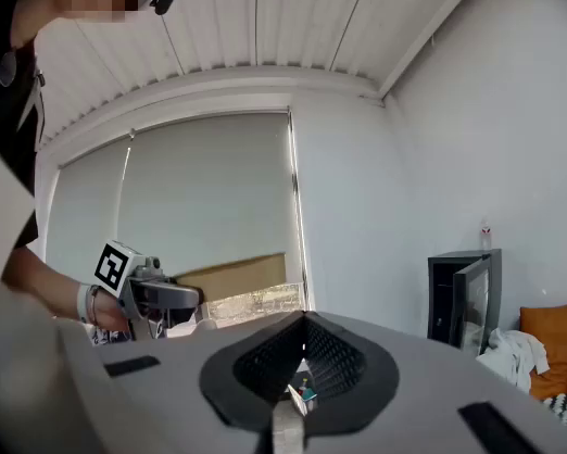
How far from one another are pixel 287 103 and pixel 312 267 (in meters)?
1.525

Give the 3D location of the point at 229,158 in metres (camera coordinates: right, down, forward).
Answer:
(-0.465, -0.584, 1.341)

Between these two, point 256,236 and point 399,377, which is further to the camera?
point 256,236

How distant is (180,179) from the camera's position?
128.8cm

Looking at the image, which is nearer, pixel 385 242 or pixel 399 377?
pixel 399 377

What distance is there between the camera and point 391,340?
5.2cm

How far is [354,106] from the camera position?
1.344 metres

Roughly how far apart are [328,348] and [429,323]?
1.289 metres

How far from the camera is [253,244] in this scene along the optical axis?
48.56 inches

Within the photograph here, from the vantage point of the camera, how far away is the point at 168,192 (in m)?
1.265

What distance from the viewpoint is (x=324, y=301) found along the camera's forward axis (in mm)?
1052

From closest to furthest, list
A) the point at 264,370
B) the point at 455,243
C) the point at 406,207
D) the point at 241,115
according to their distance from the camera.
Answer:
the point at 264,370
the point at 455,243
the point at 406,207
the point at 241,115

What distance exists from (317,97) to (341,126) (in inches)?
15.85

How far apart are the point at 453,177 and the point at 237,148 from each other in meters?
1.760

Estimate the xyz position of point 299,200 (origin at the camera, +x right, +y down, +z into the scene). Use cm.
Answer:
(11.9, -20.7, 125.8)

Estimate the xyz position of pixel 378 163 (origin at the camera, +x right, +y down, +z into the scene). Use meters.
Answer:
(0.820, -0.575, 1.250)

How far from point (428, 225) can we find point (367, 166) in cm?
73.1

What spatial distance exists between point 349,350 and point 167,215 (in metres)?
1.542

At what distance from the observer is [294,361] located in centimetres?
8.2

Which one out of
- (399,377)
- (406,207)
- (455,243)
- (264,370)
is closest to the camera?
(399,377)

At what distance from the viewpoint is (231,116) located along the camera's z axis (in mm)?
1407

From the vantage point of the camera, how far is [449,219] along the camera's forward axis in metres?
0.877

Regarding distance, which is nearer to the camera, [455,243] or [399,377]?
[399,377]
